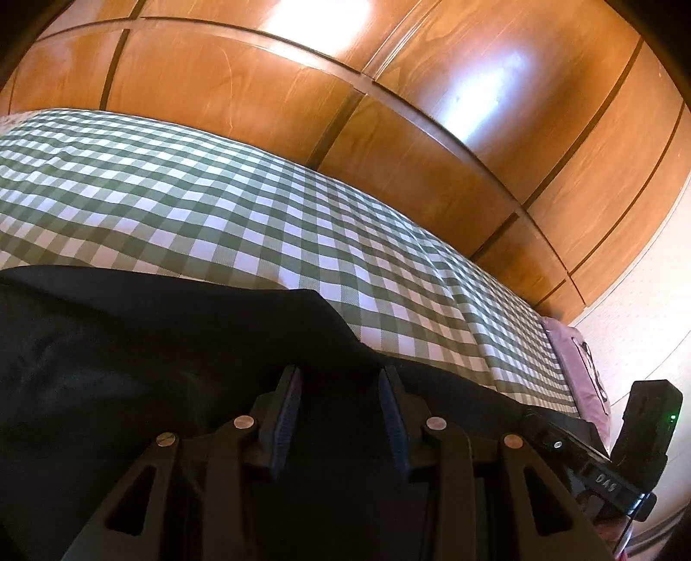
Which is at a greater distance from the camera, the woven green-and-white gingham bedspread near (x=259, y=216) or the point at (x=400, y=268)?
The point at (x=400, y=268).
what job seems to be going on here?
handling or spreading a black cloth
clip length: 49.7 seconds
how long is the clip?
49.7 seconds
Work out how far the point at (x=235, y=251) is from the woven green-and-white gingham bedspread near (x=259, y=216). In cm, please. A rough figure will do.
~5 cm.
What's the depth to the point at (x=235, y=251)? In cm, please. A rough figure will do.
~16 cm.
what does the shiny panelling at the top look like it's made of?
varnished wood
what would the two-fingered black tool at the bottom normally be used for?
gripping and picking things up
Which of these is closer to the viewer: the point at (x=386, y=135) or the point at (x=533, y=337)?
The point at (x=386, y=135).
